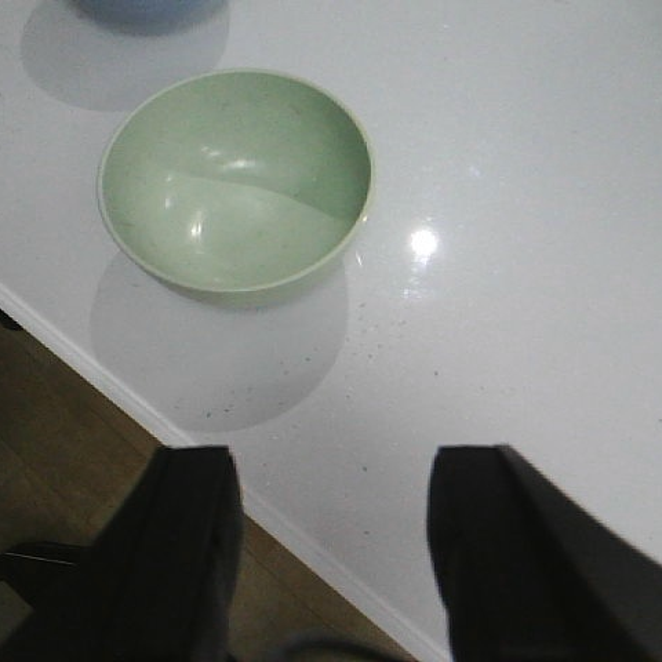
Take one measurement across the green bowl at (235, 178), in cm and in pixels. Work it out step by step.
Actual size ≈ 12.7 cm
Edges: (98, 182), (370, 182)
Size in pixels = 370 - 98 = 272 px
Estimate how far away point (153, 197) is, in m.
0.351
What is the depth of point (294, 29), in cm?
45.4
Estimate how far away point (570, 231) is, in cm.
38.5
